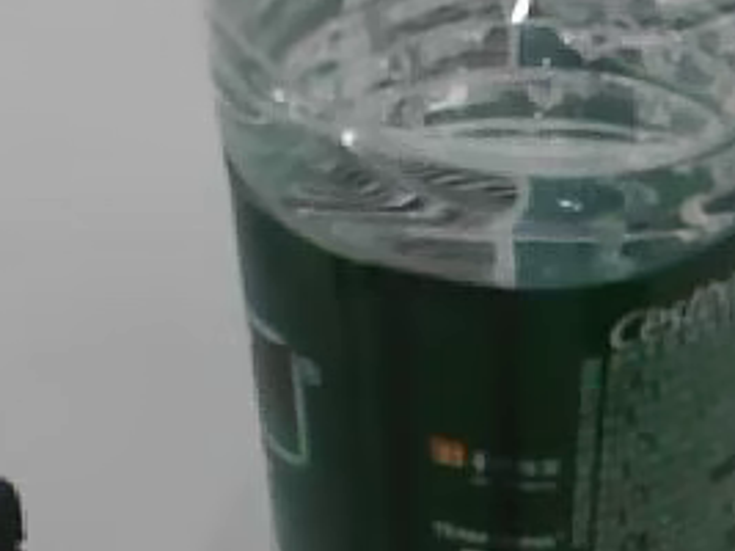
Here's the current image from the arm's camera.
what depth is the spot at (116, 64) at About 30.8 centimetres.
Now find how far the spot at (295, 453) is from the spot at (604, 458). I'd say 3.2 centimetres.
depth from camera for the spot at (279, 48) The depth is 11.9 centimetres.
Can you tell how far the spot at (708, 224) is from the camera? Around 11.5 centimetres.
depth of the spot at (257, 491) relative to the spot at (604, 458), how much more By about 7.8 centimetres.
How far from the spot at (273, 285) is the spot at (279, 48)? Somewhere around 2.2 centimetres.
